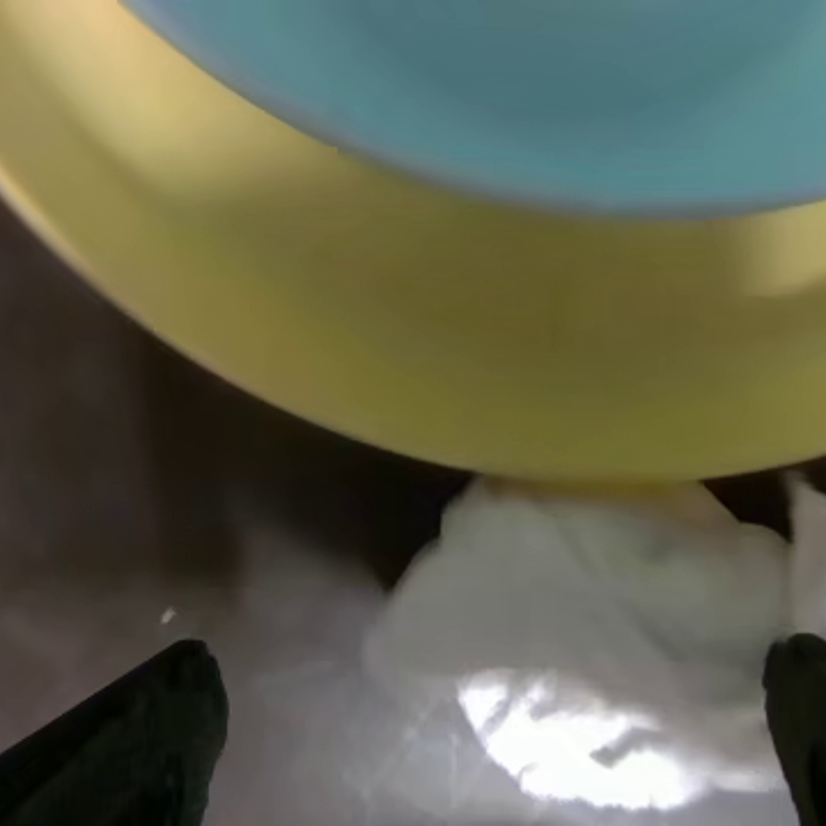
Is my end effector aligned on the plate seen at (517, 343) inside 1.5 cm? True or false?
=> False.
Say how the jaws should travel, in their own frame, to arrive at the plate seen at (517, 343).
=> Right by 0.5 cm, up by 3.5 cm and forward by 2.9 cm.
